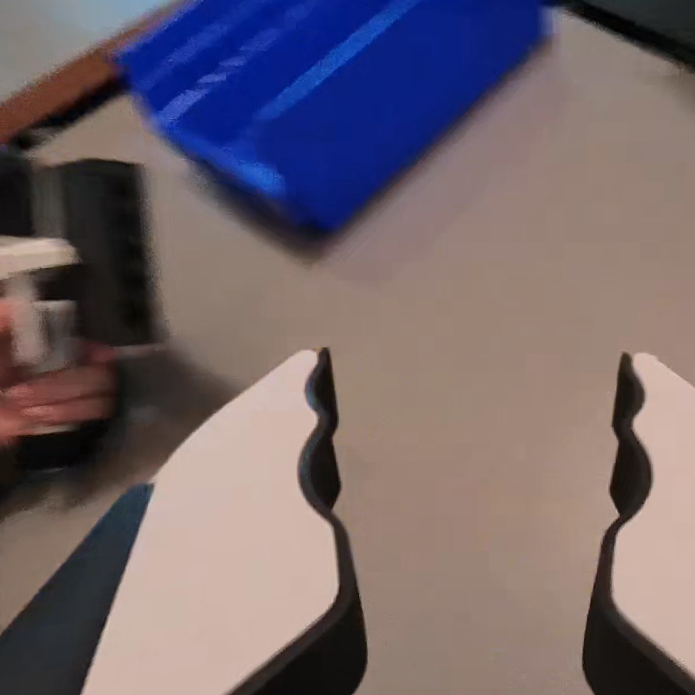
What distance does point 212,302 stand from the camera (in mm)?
492

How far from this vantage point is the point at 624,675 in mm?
64

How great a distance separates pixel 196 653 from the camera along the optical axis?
0.07 m

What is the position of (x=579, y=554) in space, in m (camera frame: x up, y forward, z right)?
(-0.096, 0.267, 0.108)

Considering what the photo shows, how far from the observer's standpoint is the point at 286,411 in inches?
4.30

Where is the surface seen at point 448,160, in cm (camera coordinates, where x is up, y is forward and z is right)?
(14.0, 47.6, 7.9)

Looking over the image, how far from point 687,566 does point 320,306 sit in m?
0.38

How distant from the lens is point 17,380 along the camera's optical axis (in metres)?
0.40

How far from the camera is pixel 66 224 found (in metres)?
0.33

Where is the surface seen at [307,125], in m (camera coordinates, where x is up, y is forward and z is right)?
(0.139, 0.419, -0.020)

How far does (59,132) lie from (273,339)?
48.6 centimetres

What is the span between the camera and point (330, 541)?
0.08 metres

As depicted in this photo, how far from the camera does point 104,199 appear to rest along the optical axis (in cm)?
31.8

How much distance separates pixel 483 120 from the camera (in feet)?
1.60
